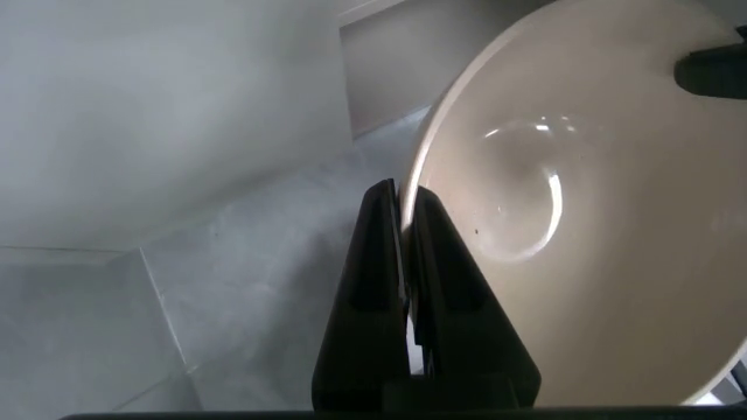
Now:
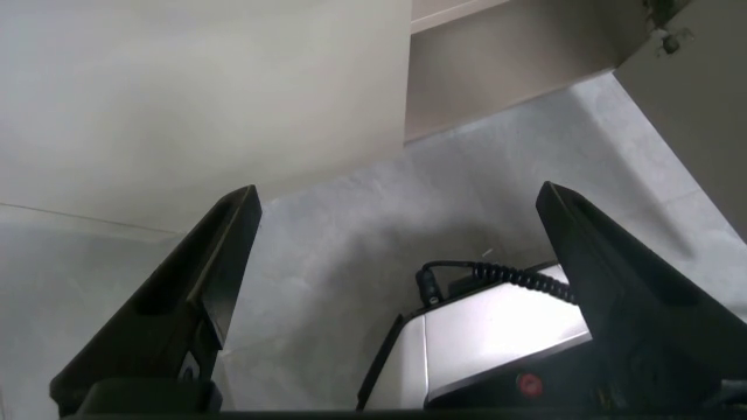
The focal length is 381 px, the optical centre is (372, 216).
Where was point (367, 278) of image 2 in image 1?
[331, 275]
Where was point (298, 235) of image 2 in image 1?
[256, 239]
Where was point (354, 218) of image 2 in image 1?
[312, 217]
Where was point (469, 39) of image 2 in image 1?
[409, 27]
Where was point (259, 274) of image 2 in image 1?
[220, 284]
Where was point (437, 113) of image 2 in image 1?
[384, 104]
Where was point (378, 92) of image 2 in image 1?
[317, 89]
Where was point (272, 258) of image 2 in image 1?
[232, 266]
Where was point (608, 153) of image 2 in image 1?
hidden
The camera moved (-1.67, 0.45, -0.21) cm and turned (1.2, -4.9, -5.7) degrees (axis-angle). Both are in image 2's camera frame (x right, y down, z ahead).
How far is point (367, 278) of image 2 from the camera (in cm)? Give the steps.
Match in image 1: (331, 275)
Lens distortion: small
With the camera's turn undone = (331, 275) rotated by (-1.2, 4.9, 5.7) degrees = (358, 280)
Shift in x = 358 − 367 = -9 px, too small to triangulate
Estimated depth ≈ 70.8 cm
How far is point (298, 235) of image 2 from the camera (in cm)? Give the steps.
Match in image 1: (256, 239)
Lens distortion: small
With the camera's turn undone = (256, 239) rotated by (-1.2, 4.9, 5.7) degrees = (289, 237)
Shift in x = 289 − 298 = -9 px, too small to triangulate
Estimated depth ≈ 71.2 cm
